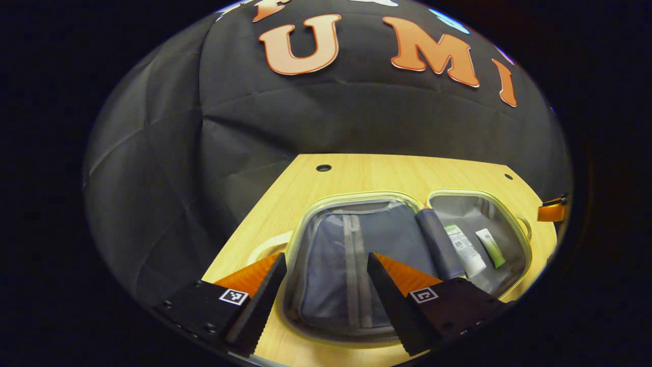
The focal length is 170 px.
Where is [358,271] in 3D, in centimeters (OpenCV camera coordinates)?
(4.7, 14.1, 20.6)

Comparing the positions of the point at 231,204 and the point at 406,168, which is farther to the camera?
the point at 231,204

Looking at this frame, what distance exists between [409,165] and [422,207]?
1.180ft

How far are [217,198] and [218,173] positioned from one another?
14.4 centimetres

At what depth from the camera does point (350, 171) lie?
22.07 inches

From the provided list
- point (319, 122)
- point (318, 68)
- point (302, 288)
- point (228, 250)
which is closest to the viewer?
point (302, 288)

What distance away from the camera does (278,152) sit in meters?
0.71

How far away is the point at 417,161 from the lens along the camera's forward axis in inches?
23.22

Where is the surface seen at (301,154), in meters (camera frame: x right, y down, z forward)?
(-0.115, -0.168, 0.733)

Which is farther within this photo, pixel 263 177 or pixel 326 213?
pixel 263 177

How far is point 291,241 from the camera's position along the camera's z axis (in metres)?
0.24

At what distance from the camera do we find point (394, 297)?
69mm

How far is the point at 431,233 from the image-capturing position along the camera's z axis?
0.686 feet

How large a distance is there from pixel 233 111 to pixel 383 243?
761 mm

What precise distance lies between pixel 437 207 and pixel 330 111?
51.0 cm

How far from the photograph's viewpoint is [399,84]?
1.385ft

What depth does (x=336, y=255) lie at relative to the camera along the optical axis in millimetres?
239

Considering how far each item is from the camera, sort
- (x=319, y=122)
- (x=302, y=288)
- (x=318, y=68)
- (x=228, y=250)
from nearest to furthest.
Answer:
(x=302, y=288) → (x=228, y=250) → (x=318, y=68) → (x=319, y=122)

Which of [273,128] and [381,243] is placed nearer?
[381,243]

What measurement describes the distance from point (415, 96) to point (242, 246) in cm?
74.2

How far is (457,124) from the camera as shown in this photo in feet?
1.54

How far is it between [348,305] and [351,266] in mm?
71

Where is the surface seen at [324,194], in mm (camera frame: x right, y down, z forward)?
(-7, 26, 452)
